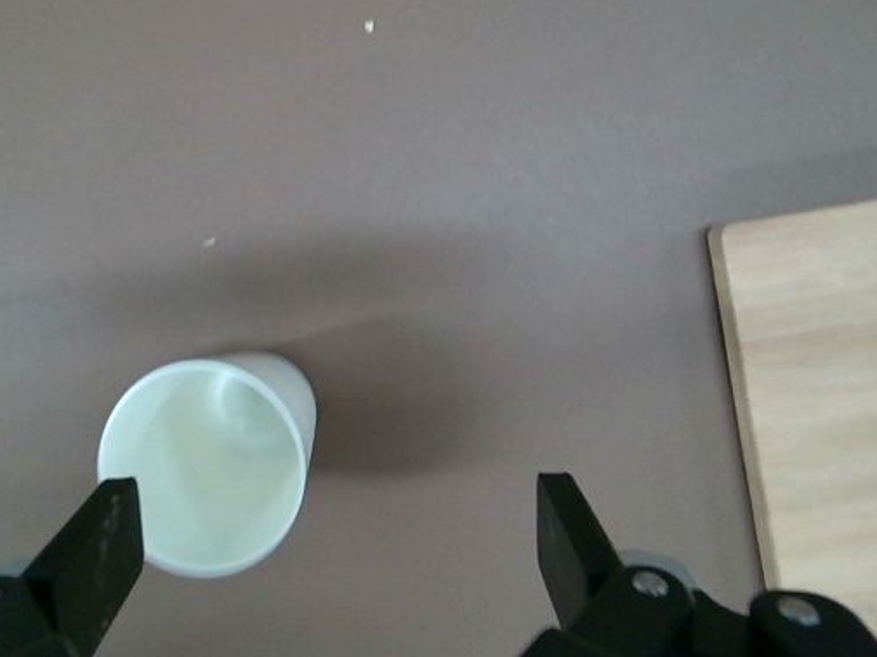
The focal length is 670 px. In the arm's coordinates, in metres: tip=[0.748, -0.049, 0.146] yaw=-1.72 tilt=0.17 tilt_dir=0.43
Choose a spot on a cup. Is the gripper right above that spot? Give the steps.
Cup: pixel (211, 435)
Spot straight below the gripper: (387, 377)
Error right in the picture ≈ -0.078 m
Error up in the picture ≈ -0.023 m
Picture right, in the arm's axes = (cos(yaw), sin(yaw)) = (cos(-1.72), sin(-1.72)) = (-0.149, -0.989)
Picture up, in the arm's axes = (-sin(yaw), cos(yaw)) = (0.989, -0.149)
Move = error right · picture right + error up · picture up = -0.078 · (-0.149, -0.989) + (-0.023) · (0.989, -0.149) = (-0.011, 0.081) m
Target = tip + move = (0.748, -0.049) + (-0.011, 0.081) = (0.737, 0.032) m
Length of the move = √((-0.011)² + 0.081²) = 0.082 m
Lined up (within 0.02 m)? 0.082 ≥ 0.02, so no
